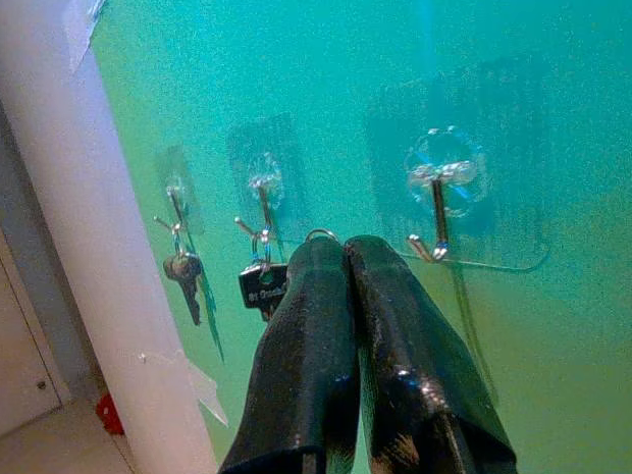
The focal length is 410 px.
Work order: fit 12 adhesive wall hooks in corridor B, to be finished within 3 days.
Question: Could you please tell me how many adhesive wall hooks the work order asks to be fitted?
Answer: 12 hooks

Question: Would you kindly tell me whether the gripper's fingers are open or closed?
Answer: The gripper's fingers look closed, or very nearly so, at their tips.

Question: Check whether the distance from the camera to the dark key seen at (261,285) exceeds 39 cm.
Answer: No.

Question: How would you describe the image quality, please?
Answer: Grainy and somewhat soft.

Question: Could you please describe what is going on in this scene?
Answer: A gripper with dark fingers reaches towards a green-blue panel that has clear adhesive hooks mounted on it. Keys hang from some of the hooks, while the nearest hook on the right looks empty. To the left, past the panel's pale edge, there is a floor with a small red object on it.

